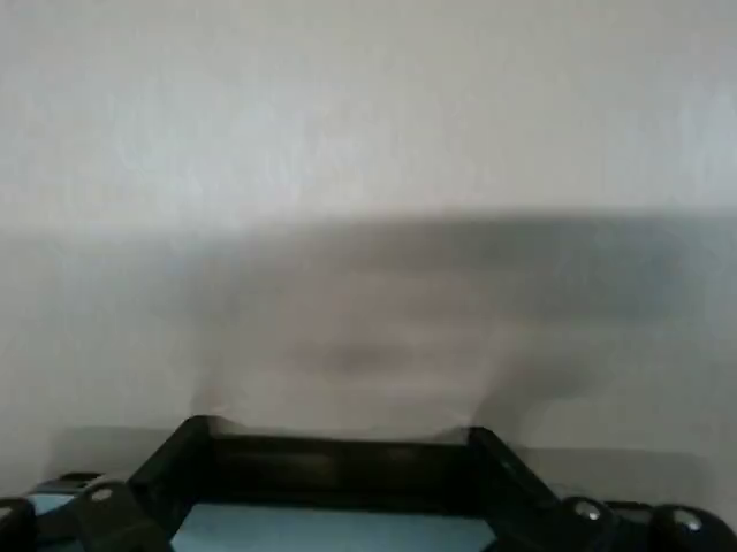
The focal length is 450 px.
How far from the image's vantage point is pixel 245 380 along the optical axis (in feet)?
0.455

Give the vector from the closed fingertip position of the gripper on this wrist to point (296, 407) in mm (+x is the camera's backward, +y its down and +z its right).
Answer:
(17, -12, -15)

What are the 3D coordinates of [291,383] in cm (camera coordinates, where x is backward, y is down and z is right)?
(-13.8, 3.1, -2.4)

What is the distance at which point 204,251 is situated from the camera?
13.4 cm

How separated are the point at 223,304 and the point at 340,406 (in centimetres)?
4.7

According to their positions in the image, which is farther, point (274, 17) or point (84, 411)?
point (84, 411)

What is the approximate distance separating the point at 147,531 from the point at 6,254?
10.8cm

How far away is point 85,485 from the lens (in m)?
0.136

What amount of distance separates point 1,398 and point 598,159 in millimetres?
196

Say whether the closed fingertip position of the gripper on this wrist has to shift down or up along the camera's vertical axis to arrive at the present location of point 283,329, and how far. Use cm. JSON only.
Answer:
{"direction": "up", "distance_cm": 3.6}

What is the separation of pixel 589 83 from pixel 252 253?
0.345 ft

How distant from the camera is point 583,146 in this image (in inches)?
4.79

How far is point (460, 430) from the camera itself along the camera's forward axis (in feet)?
0.445

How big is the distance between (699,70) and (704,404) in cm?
9.2

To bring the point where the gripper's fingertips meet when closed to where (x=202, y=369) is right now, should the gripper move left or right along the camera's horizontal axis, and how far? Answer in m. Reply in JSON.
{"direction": "left", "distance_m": 0.044}

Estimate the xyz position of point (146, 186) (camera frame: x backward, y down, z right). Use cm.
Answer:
(-13.3, -2.9, -6.7)

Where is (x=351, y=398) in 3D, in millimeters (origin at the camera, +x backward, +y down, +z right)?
(-137, 36, -6)

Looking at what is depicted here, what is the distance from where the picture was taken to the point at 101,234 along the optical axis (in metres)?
0.136

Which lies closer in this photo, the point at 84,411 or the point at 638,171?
the point at 638,171

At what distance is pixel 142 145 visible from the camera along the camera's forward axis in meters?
0.131

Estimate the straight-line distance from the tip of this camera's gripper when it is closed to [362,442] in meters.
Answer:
0.020

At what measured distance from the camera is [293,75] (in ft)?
0.411

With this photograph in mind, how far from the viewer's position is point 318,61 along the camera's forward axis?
4.89 inches

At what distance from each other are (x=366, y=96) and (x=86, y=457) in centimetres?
14.6
